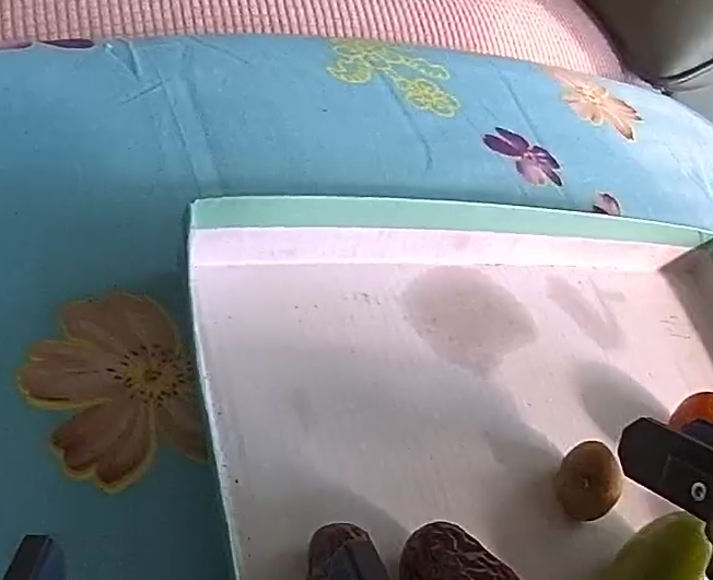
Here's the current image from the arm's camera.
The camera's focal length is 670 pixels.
i need the depth for the point at (588, 241)
Measure in centimeters. Number only.
=> 30.6
what depth is the point at (60, 455) at
Measure in centimeters. Number only.
=> 18.0
Please compute the straight-line distance between the point at (588, 241) and the point at (430, 73). Measure in centimeters. Number only.
=> 15.1
is the point at (294, 462) nearer to camera compared to the point at (564, 407)
Write 1 for yes and 0 for no.
=> 1
